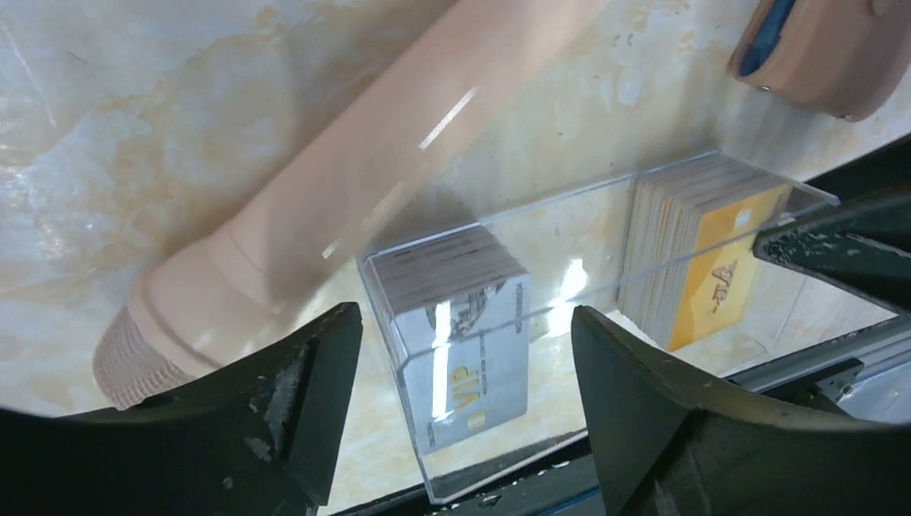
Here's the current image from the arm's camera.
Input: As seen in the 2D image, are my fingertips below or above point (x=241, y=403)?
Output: above
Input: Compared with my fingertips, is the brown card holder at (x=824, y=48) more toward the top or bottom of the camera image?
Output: top
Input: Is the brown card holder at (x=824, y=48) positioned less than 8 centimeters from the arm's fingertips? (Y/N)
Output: N
